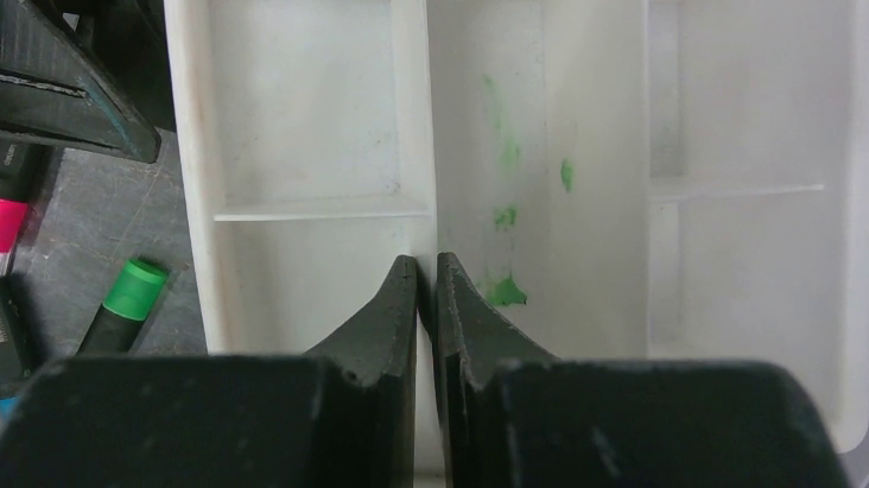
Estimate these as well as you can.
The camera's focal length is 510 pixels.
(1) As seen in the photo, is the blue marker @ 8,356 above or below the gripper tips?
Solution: below
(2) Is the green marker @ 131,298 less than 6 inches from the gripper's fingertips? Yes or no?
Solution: no
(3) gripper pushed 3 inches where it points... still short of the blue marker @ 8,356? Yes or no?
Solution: no
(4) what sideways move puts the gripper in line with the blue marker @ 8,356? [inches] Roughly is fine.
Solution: left: 10 inches
